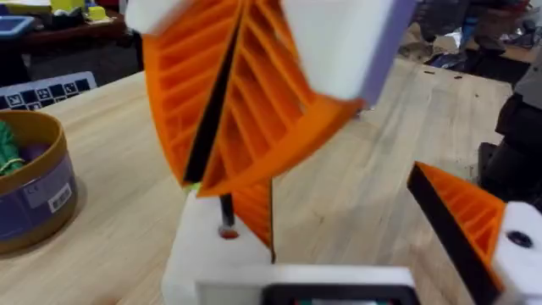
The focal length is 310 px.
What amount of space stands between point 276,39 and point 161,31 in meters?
0.05

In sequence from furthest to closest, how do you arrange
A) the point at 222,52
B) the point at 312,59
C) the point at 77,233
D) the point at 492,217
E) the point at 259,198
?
the point at 77,233 → the point at 259,198 → the point at 492,217 → the point at 222,52 → the point at 312,59

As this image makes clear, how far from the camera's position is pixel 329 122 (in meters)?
0.10

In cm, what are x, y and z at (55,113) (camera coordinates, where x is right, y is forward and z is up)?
(-37.7, 54.6, 7.5)

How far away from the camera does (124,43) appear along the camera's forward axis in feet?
11.95

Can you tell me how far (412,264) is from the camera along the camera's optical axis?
0.34 meters

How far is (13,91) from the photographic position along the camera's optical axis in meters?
1.28

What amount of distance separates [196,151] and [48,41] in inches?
58.54

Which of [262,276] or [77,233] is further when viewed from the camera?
[77,233]

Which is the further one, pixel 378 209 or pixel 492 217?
pixel 378 209

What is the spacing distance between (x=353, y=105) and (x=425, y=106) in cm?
65.4

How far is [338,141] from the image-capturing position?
52.7 cm

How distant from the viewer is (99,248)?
1.080ft

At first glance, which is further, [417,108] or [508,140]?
[417,108]

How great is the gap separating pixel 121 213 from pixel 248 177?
315 mm

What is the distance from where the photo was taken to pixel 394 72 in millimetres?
822

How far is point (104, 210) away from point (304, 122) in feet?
1.16

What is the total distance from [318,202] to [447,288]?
16.6 centimetres

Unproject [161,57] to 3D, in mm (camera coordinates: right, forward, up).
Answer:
(-44, 126, 40)

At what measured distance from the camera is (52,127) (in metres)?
0.35

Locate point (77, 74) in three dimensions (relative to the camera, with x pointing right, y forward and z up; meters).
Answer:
(-0.876, 1.414, 0.370)

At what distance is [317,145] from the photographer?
104 mm

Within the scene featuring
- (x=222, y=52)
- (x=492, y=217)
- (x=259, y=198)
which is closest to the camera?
(x=222, y=52)
